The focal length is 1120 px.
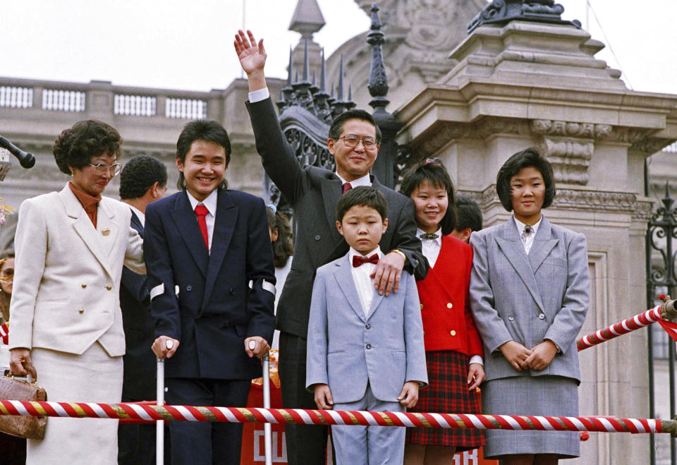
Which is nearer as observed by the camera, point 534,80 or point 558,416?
point 558,416

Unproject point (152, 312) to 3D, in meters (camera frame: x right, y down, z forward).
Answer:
(-0.86, 0.37, 5.20)

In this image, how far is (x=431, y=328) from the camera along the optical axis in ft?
18.0

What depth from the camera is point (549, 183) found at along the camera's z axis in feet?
19.1

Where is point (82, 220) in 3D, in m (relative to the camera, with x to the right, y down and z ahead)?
(-1.22, -0.06, 5.32)

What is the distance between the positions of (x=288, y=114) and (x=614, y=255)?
3271mm

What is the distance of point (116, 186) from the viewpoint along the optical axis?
72.4 feet

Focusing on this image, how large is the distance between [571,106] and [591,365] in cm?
179

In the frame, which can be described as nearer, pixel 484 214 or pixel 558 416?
pixel 558 416

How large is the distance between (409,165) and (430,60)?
18973mm

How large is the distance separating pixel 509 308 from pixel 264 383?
1259mm

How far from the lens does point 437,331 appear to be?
216 inches

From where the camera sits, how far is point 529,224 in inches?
228

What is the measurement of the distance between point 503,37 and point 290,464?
13.0 ft

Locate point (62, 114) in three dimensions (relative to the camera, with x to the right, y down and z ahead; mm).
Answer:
(-6001, -2560, 24312)

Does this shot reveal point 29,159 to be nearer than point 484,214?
Yes

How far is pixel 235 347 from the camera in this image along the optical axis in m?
5.20

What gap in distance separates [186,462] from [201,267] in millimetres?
915

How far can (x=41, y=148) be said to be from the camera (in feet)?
75.9

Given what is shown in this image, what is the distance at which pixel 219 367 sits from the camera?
5.13 m

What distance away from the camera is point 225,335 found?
520cm
